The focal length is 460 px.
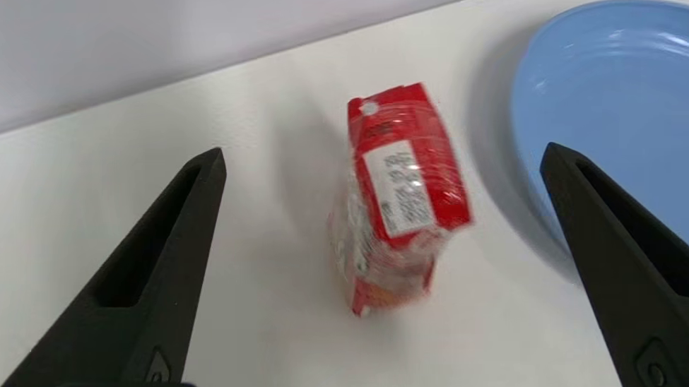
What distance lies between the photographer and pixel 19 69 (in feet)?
0.667

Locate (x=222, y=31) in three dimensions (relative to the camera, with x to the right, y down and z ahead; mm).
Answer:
(-62, -83, 233)

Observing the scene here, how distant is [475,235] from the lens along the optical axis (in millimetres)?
219

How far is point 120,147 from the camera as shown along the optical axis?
22.7 cm

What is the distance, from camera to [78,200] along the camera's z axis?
0.212m

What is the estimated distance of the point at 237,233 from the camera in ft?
0.689

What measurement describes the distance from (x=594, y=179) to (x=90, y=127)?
0.227 meters

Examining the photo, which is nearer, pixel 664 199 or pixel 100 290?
pixel 100 290

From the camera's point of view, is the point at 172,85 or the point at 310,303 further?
the point at 172,85

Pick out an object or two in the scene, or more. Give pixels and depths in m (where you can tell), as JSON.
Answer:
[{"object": "plate", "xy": [658, 135], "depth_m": 0.248}, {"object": "milk", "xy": [401, 198]}]

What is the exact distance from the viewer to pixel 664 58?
0.267m

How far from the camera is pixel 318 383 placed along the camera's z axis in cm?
18.3

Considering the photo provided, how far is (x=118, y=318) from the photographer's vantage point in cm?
7.4

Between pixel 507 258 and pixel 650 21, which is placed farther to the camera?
pixel 650 21

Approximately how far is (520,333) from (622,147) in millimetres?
122

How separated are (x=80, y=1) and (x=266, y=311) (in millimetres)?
152

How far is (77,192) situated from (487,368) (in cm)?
20.0

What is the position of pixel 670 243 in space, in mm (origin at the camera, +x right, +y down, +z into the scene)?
(62, 9, 84)
